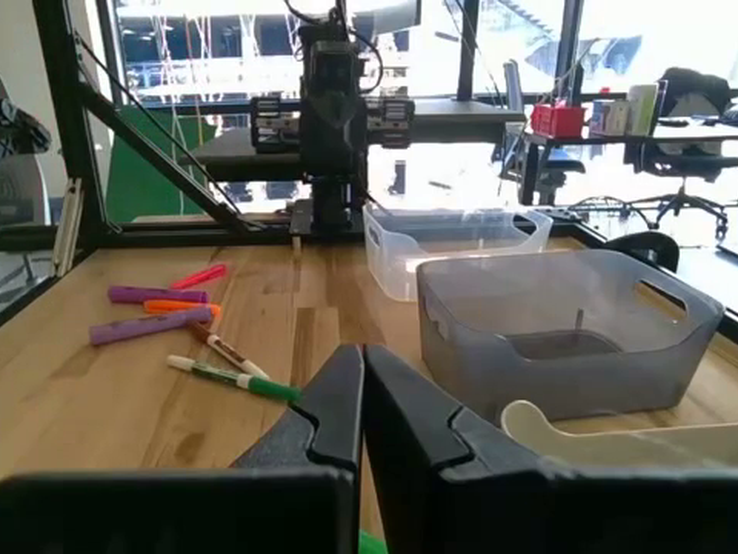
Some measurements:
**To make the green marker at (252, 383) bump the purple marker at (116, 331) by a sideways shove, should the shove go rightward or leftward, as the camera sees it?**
leftward

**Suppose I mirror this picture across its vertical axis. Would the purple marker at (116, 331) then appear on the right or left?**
right

